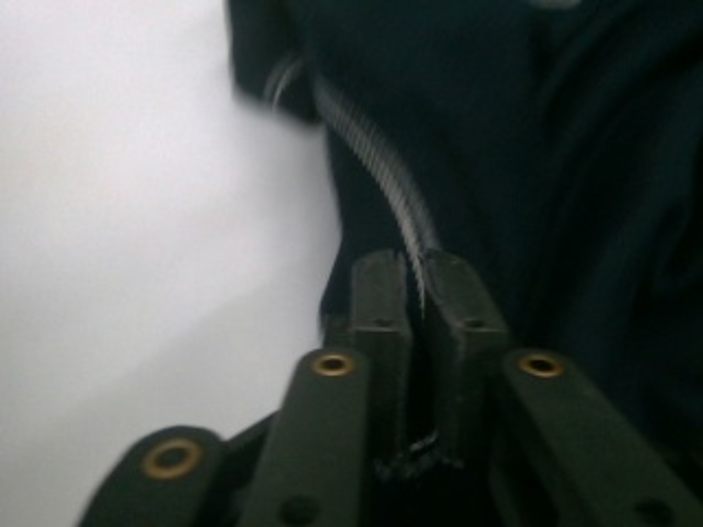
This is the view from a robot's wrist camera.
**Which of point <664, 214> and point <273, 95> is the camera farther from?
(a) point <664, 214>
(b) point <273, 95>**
(b)

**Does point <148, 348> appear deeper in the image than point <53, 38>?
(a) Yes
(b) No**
(b)

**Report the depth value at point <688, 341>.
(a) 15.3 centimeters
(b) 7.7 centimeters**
(a)

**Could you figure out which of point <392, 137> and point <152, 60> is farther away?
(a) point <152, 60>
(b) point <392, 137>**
(a)

